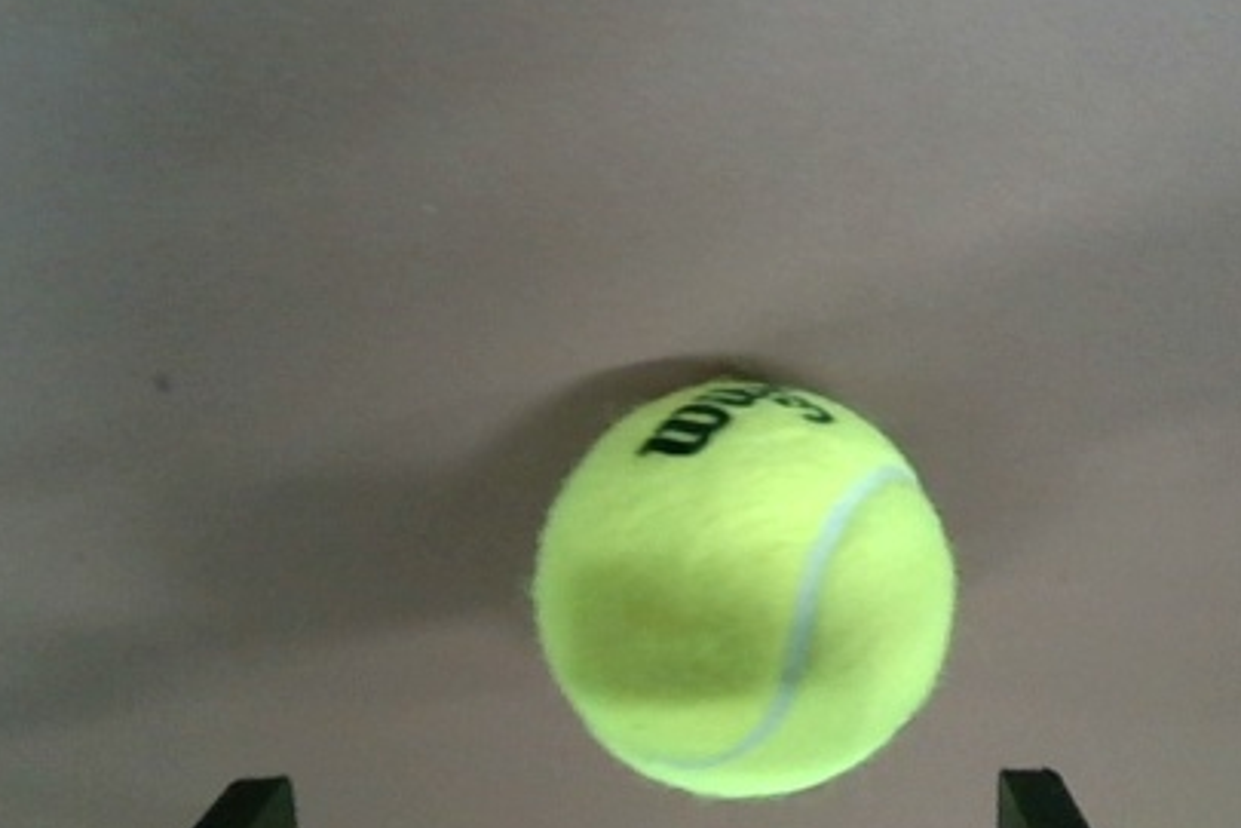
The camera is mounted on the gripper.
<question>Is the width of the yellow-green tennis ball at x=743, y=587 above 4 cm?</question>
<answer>yes</answer>
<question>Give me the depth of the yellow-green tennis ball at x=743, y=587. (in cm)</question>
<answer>17.3</answer>
